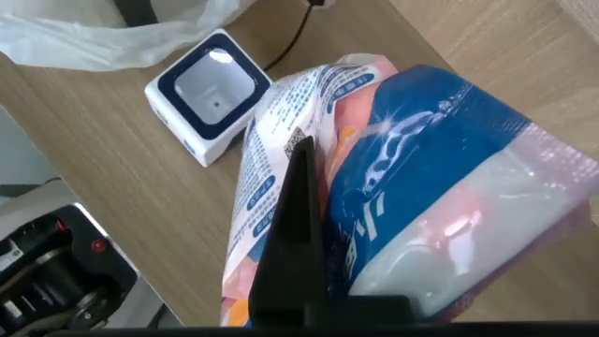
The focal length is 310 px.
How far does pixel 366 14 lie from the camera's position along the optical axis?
0.447m

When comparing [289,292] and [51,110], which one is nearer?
[289,292]

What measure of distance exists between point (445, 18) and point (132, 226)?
44.5 cm

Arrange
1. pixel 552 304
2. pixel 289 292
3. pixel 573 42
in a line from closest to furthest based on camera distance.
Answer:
1. pixel 289 292
2. pixel 573 42
3. pixel 552 304

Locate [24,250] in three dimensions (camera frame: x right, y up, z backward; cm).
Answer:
(-72.0, -22.6, -78.8)

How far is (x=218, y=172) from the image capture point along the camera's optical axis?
35.3cm

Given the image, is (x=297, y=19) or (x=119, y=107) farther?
(x=297, y=19)

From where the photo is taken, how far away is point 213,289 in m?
0.324

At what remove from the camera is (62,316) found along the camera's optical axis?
782 mm

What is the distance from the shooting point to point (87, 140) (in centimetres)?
33.3

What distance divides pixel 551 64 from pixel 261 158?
0.360m

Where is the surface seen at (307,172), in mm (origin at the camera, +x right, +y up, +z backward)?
(3, -2, -97)

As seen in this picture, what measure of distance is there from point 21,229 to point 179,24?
0.831m

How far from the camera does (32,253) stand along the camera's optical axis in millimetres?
791

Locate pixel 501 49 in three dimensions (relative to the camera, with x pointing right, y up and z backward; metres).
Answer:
(0.238, 0.136, -0.355)

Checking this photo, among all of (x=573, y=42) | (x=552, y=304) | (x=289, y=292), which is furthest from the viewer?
(x=552, y=304)

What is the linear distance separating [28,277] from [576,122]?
1.166 m

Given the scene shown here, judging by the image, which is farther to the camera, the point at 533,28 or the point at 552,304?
the point at 552,304

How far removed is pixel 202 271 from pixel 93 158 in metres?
0.172

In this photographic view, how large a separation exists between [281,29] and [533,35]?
11.54 inches

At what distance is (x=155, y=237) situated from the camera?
0.325 m

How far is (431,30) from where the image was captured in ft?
1.331

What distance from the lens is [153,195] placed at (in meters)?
0.333
